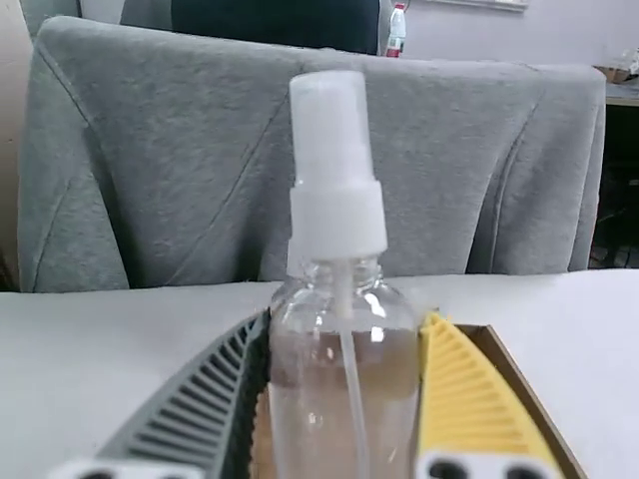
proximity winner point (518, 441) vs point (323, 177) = point (518, 441)
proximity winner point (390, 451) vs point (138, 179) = point (390, 451)
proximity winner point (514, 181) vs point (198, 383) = point (198, 383)
